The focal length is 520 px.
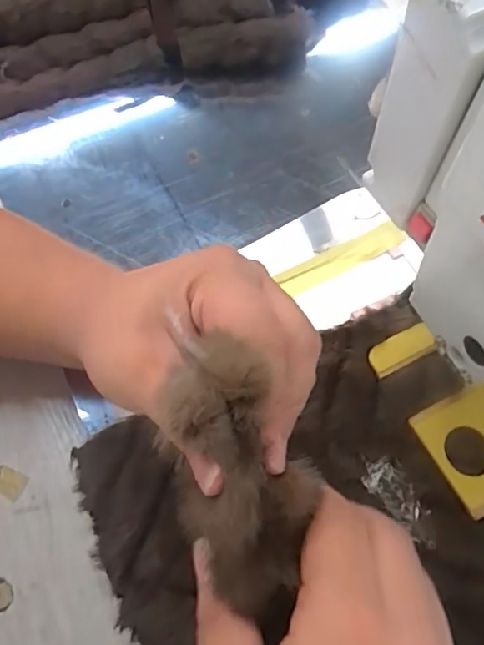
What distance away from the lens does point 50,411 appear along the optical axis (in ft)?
1.315

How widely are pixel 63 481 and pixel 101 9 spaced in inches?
16.90

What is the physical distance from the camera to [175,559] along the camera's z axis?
328 mm

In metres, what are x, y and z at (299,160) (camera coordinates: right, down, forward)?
(0.053, -0.150, 0.467)

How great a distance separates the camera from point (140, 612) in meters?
0.322

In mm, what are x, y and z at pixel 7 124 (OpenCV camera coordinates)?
(-225, -193, 497)

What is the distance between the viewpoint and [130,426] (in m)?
0.355

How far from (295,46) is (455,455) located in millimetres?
406

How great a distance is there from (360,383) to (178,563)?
0.547 ft

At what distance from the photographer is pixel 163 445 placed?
346 mm

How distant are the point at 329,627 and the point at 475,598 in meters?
0.187

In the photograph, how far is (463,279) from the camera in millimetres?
256

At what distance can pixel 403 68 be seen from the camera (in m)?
0.229

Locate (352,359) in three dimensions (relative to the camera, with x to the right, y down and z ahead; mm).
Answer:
(81, 24, 381)

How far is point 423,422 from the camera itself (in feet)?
1.174

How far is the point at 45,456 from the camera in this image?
0.388 metres

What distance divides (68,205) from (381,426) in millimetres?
317

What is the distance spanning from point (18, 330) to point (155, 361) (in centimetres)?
15.2
